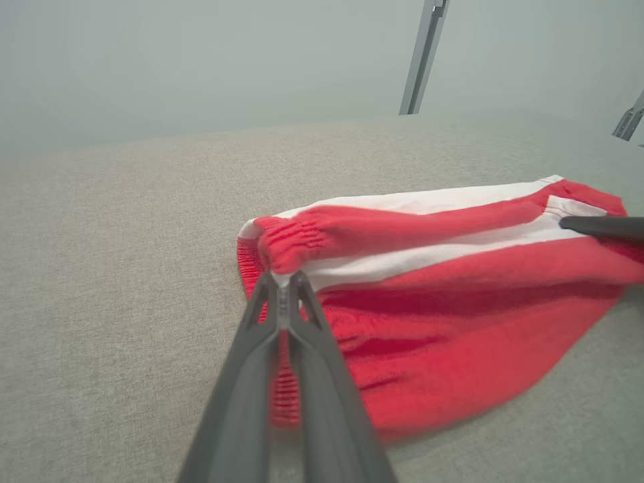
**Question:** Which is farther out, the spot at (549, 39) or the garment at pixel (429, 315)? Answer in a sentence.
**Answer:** The spot at (549, 39) is the farther one.

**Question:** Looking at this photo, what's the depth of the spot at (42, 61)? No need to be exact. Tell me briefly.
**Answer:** Around 51 cm.

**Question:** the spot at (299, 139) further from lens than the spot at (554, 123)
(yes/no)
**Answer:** No.

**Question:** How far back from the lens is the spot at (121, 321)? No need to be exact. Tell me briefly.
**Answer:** Somewhere near 17 cm.

